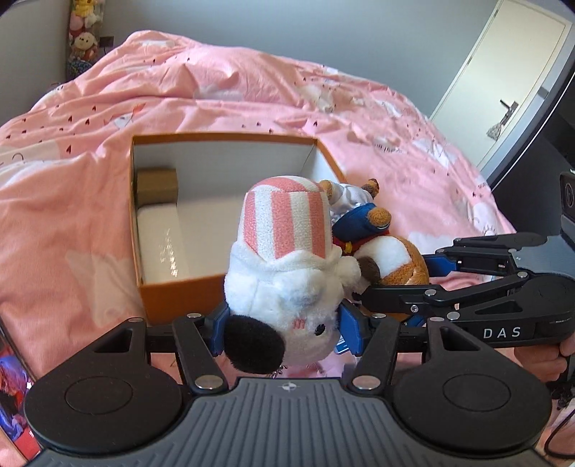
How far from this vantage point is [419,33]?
5.080 ft

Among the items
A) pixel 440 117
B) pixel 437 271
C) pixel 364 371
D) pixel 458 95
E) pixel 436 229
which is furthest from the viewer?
pixel 440 117

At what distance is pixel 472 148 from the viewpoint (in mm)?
1838

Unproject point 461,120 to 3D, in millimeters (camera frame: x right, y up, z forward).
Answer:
(1576, 1085, 1898)

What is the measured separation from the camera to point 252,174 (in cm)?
43.9

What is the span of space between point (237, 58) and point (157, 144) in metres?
0.477

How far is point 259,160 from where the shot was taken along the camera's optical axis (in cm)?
41.8

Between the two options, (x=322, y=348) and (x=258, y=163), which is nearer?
(x=322, y=348)

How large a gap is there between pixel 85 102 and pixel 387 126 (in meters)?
0.964

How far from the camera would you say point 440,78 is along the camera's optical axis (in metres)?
1.903

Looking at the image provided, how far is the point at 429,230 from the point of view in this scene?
41.7cm

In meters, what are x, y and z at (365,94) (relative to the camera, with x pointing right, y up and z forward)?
(0.369, 0.698, 1.119)

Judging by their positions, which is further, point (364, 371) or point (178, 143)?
point (178, 143)

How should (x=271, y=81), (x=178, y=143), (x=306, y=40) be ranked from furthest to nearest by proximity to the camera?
(x=306, y=40), (x=271, y=81), (x=178, y=143)

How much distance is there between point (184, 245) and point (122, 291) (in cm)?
11.0

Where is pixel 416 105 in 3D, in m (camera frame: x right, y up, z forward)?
(1.246, 1.306, 2.165)

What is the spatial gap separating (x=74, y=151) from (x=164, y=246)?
0.277 m

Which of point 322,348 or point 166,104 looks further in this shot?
point 166,104

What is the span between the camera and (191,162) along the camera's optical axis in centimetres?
36.4

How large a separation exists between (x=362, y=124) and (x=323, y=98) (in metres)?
0.154

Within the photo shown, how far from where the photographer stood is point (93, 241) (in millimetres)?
289

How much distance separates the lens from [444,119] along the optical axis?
2.094m

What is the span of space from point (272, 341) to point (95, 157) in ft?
1.349
